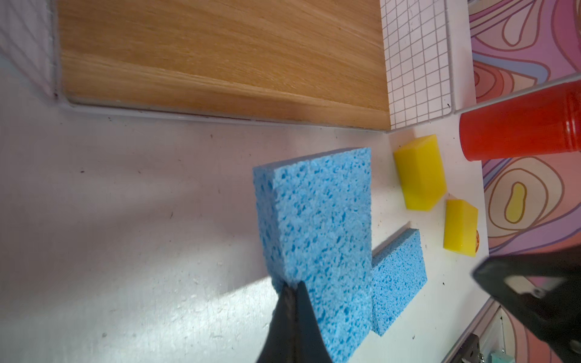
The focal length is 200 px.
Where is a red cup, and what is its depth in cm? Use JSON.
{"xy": [529, 125], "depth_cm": 34.8}
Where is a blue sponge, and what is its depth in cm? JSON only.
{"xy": [313, 192], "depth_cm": 8.9}
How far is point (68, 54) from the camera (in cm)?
10.3
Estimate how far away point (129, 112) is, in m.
0.124
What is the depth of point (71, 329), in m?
0.108
